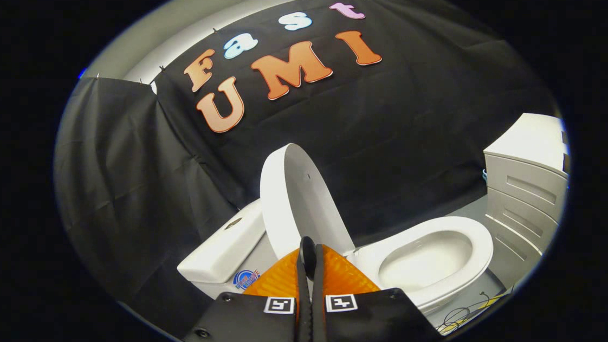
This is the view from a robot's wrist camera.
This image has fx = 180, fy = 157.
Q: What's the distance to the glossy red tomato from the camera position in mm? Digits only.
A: not found
Q: What distance separates the point at (332, 269) from the camera in mm? Digits only.
A: 102
Q: Point to the tank.
A: (227, 249)
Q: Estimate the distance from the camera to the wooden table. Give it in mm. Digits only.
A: can't see any wooden table
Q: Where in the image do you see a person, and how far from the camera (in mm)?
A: no person in this image
